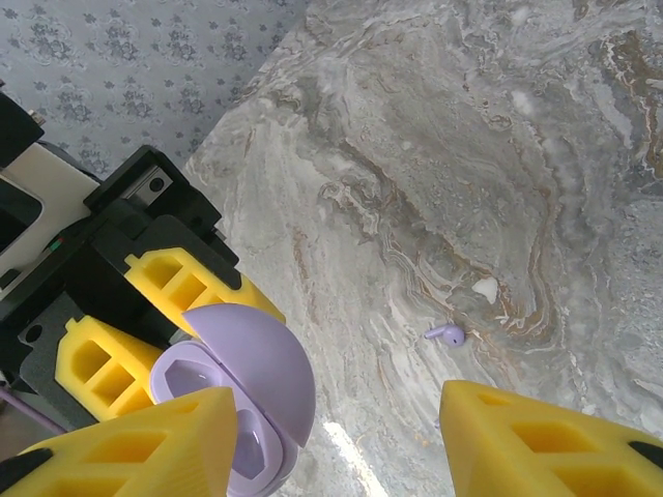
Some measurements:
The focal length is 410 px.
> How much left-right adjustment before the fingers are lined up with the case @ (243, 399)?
left: 0.024 m
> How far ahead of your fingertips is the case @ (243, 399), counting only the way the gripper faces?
0.010 m
